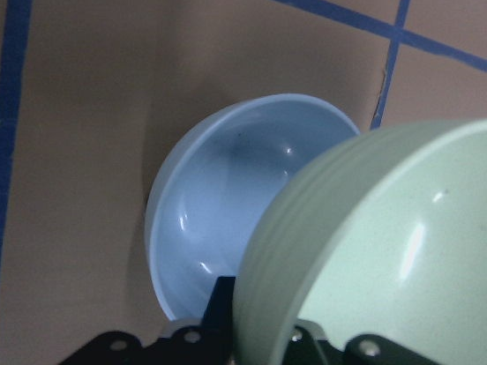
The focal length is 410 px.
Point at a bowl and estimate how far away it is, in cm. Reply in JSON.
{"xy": [221, 175], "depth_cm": 23.9}
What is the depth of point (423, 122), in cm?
12.1
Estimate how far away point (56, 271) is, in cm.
21.8
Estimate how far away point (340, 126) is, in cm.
22.2
